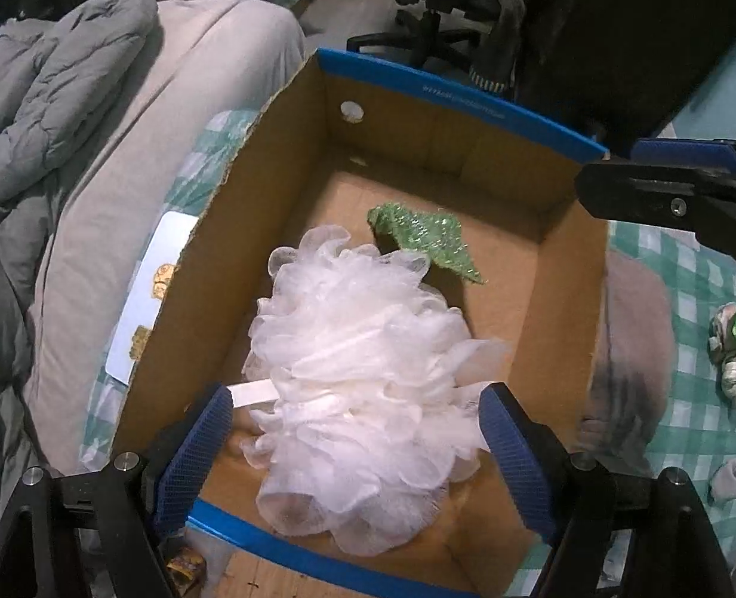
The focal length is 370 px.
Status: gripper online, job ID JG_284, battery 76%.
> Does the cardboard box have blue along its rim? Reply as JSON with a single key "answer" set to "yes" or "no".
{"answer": "yes"}
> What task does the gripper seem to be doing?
Picking up or placing a white mesh pouf
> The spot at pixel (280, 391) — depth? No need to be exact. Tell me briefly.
161 mm, roughly.
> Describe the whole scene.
An open cardboard box with blue edges holds a white mesh pouf and a shiny green item, with dark gripper fingers with blue pads on either side of the pouf. Around the box are a green-and-white checked cover and some grey bedding. The base of a wheeled chair is visible in the background.
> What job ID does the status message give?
The job ID is JG_284.
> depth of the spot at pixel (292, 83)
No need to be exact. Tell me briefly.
Roughly 209 mm from the viewpoint.
